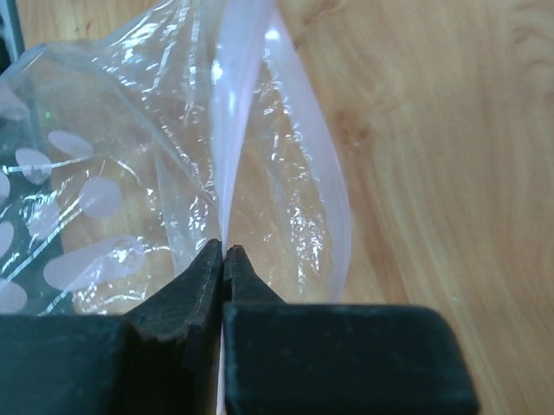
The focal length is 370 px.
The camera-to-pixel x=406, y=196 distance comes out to 22.7 centimetres.
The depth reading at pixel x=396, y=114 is 23.0 centimetres.
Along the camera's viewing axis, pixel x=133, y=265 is 28.9 centimetres out.
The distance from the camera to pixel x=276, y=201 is 24.8 centimetres.
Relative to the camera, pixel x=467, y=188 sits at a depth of 21.6 centimetres.
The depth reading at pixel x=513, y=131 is 20.9 centimetres.
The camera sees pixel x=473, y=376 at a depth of 21.1 centimetres.
